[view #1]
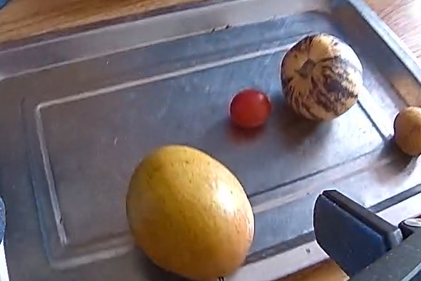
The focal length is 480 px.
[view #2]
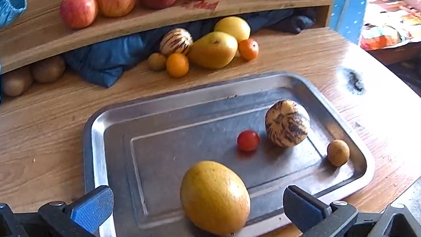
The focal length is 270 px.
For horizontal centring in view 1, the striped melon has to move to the left.
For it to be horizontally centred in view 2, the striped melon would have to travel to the left.
